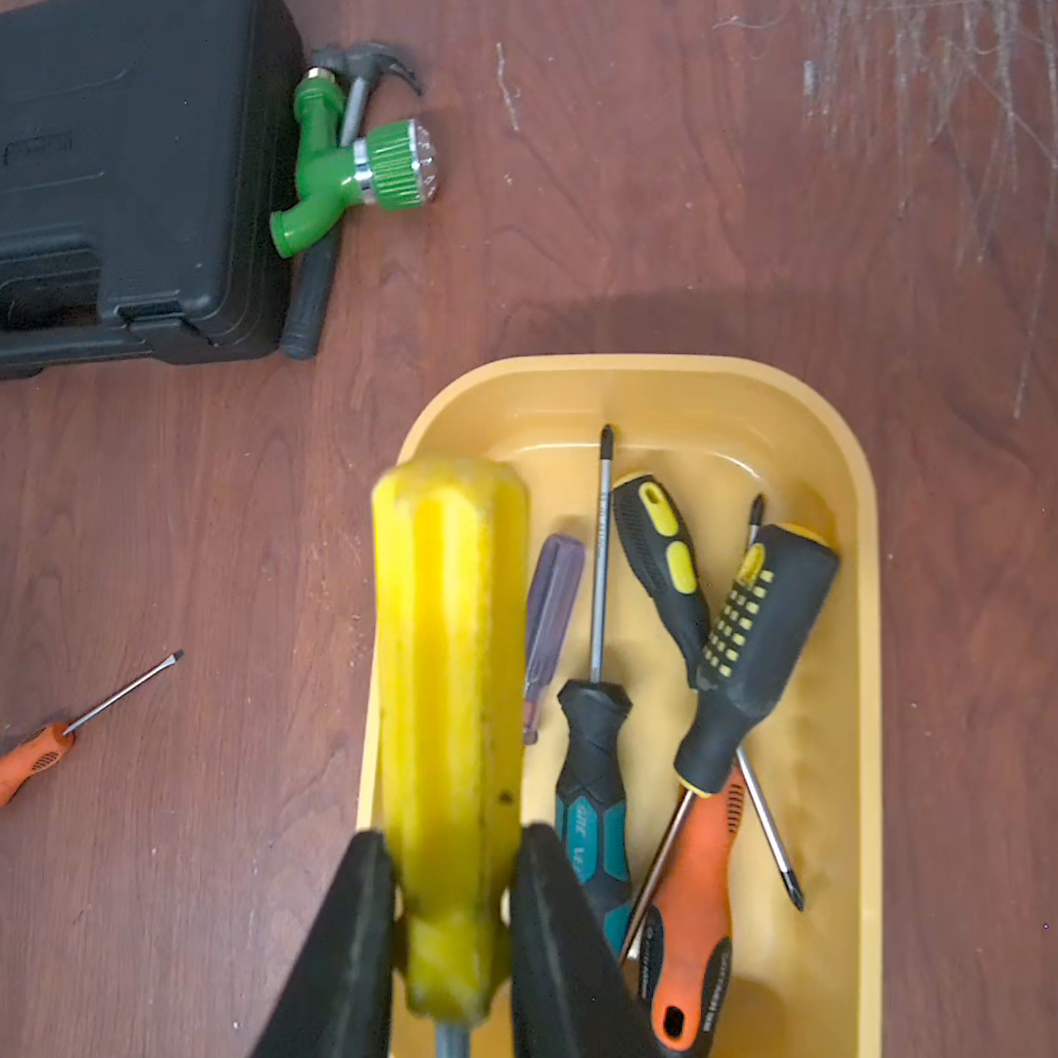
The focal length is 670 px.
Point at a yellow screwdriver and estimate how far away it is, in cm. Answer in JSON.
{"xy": [452, 508], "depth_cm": 7.3}
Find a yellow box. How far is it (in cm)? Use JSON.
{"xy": [719, 420], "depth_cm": 27.1}
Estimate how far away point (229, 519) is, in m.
0.354
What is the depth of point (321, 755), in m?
0.318
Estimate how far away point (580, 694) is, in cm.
26.4
